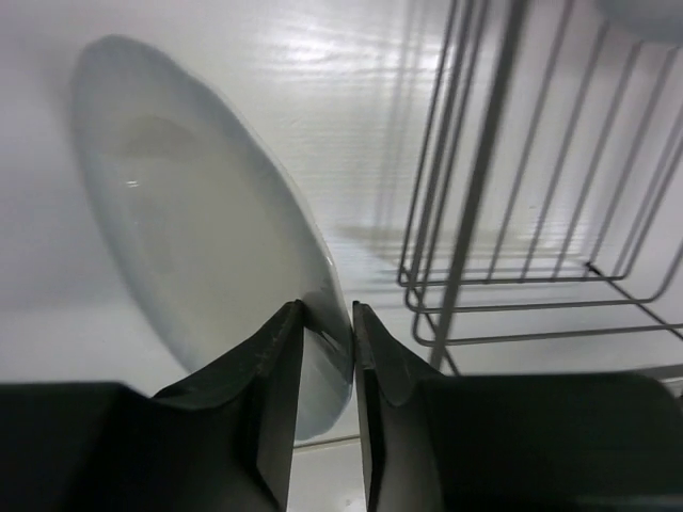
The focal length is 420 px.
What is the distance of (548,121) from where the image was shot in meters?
0.281

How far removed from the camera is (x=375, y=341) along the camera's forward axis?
10.1 centimetres

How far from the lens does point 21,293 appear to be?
0.766 ft

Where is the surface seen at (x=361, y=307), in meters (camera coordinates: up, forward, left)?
(-0.016, 0.130, -0.005)

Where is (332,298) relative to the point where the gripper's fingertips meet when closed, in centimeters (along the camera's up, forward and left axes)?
(0.4, -0.3, -0.2)

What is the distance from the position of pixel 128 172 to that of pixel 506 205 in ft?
0.801

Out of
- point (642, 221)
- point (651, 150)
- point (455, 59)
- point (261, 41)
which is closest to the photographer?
point (261, 41)

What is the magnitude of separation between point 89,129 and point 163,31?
61 mm

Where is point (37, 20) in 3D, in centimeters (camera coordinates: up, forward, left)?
(10.7, 18.8, 13.9)

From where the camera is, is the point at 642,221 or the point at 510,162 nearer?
the point at 510,162

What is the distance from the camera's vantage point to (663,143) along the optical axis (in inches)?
12.60

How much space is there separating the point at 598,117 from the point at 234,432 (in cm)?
32.5

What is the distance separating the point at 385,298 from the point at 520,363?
167mm

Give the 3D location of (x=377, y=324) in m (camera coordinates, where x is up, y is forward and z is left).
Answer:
(-0.019, 0.116, -0.009)

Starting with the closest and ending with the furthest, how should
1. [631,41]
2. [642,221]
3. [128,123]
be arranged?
[128,123]
[631,41]
[642,221]

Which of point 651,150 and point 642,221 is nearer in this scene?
point 651,150

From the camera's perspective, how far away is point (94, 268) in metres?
0.238

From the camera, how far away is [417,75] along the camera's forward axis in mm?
246

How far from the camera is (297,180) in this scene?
254mm

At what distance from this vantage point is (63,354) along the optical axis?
0.834ft

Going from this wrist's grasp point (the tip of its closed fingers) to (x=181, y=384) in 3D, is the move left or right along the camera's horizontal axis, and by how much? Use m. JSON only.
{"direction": "left", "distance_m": 0.023}

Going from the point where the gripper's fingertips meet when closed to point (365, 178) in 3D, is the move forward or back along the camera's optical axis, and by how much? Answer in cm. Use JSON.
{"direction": "forward", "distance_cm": 11.6}

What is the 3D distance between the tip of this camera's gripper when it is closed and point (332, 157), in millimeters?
130

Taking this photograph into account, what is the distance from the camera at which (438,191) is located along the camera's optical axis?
282mm

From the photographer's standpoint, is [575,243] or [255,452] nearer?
[255,452]

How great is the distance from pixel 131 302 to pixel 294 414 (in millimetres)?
166

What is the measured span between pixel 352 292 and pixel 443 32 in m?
0.175
